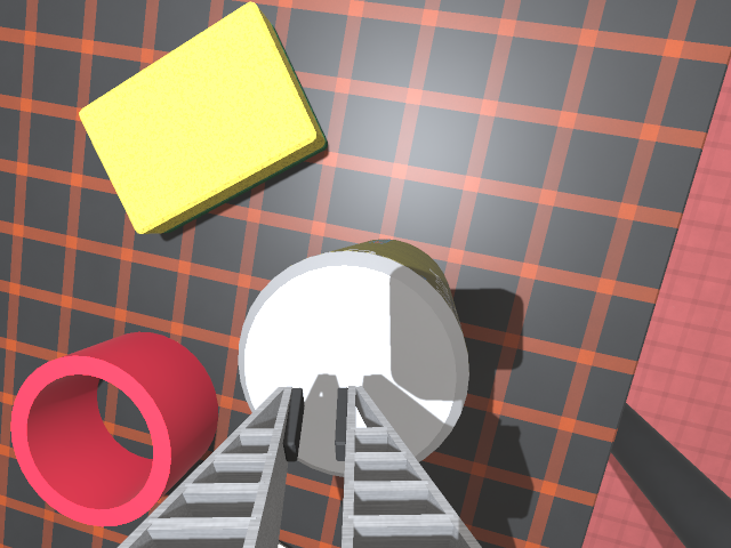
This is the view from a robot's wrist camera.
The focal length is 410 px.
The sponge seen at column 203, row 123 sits 209 mm from the camera.
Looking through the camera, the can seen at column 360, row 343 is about 123 mm away.
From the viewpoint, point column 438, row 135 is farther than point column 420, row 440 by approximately 94 mm.
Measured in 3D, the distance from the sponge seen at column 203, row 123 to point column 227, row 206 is 48 mm.
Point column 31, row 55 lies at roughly 249 mm from the camera.
